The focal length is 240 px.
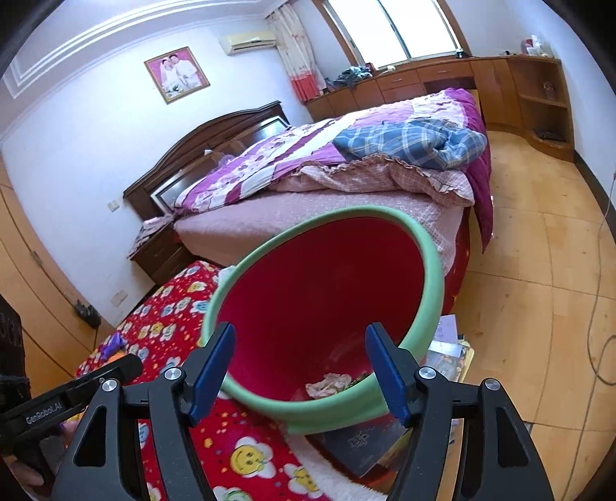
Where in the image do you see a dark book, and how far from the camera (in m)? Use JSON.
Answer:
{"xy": [362, 442], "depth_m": 0.282}

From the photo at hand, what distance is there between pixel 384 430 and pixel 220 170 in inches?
77.97

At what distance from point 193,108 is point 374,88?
2.028 metres

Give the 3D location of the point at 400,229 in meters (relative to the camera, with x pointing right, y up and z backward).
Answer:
(0.097, 0.034, -0.223)

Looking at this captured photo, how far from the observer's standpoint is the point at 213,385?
0.270 ft

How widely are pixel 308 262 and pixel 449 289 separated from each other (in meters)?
0.404

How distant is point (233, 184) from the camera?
1.428m

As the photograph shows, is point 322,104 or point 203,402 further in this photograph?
point 322,104

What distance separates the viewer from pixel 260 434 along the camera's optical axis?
15.4cm

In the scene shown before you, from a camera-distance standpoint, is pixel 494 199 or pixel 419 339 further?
pixel 494 199

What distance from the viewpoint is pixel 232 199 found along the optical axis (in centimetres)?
119.4

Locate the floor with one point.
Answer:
(539, 308)

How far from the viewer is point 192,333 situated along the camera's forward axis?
28.1 cm

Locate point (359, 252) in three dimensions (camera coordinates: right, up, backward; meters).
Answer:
(0.072, 0.014, -0.302)

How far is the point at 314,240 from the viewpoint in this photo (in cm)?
32.0

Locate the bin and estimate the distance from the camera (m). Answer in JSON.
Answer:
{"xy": [308, 301], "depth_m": 0.359}

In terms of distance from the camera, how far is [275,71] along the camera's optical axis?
7.984 feet

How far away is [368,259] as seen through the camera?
29.9 cm

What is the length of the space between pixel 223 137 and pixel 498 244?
2509 mm

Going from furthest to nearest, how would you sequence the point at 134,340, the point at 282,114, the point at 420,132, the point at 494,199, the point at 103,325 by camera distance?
the point at 282,114 → the point at 103,325 → the point at 494,199 → the point at 420,132 → the point at 134,340
